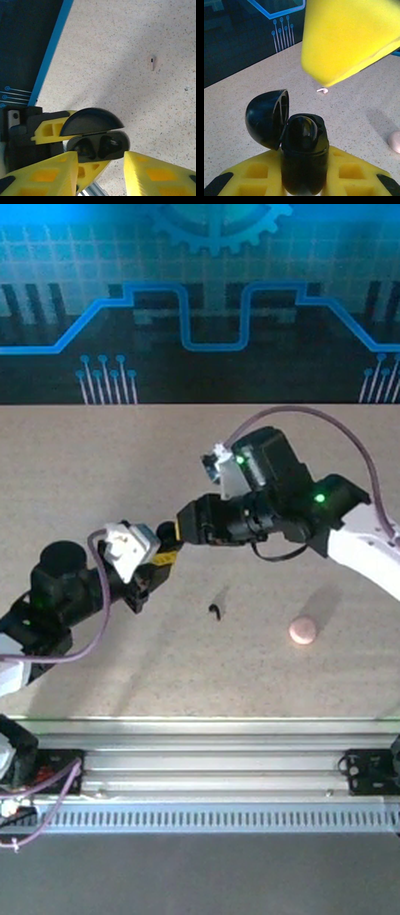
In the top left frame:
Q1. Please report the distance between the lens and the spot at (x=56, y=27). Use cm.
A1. About 62.6 cm

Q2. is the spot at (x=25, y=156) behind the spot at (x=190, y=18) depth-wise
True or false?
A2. False

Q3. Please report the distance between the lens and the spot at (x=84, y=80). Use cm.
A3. About 46.1 cm

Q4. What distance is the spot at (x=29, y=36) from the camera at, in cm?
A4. About 58.7 cm

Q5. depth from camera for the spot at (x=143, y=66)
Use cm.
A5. About 34.7 cm

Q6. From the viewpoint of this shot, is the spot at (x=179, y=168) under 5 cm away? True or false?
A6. False

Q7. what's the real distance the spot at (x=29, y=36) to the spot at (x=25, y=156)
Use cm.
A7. About 55.5 cm

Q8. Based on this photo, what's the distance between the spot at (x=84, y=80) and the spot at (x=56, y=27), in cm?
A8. About 30.7 cm

